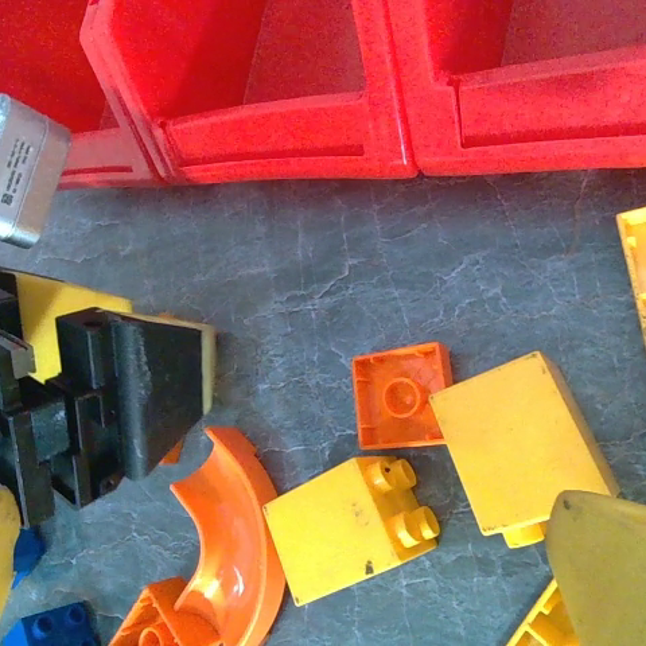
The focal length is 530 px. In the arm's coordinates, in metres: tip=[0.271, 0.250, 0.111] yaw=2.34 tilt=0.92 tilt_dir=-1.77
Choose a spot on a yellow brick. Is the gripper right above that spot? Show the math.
Yellow brick: at (353, 524)
Going straight down, the gripper lands at: (463, 490)
Error right in the picture ≈ -0.022 m
Error up in the picture ≈ -0.008 m
Picture right, in the arm's axes = (cos(yaw), sin(yaw)) = (cos(2.34), sin(2.34)) = (-0.696, 0.718)
Picture up, in the arm's axes = (-sin(yaw), cos(yaw)) = (-0.718, -0.696)
Move = error right × picture right + error up × picture up = -0.022 × (-0.696, 0.718) + (-0.008) × (-0.718, -0.696) = (0.021, -0.010) m
New position = tip + move = (0.271, 0.250) + (0.021, -0.010) = (0.292, 0.240) m
Length of the move = √(0.021² + (-0.010)²) = 0.023 m
Lined up (within 0.02 m)? 0.023 ≥ 0.02, so no
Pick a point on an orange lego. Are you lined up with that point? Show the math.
Orange lego: at (395, 382)
Going straight down, the gripper lands at: (463, 490)
Error right in the picture ≈ -0.014 m
Error up in the picture ≈ 0.034 m
Picture right, in the arm's axes = (cos(yaw), sin(yaw)) = (cos(2.34), sin(2.34)) = (-0.696, 0.718)
Picture up, in the arm's axes = (-sin(yaw), cos(yaw)) = (-0.718, -0.696)
Move = error right × picture right + error up × picture up = -0.014 × (-0.696, 0.718) + 0.034 × (-0.718, -0.696) = (-0.015, -0.034) m
New position = tip + move = (0.271, 0.250) + (-0.015, -0.034) = (0.256, 0.216) m
Length of the move = √((-0.015)² + (-0.034)²) = 0.037 m
Lined up (within 0.02 m)? 0.037 ≥ 0.02, so no
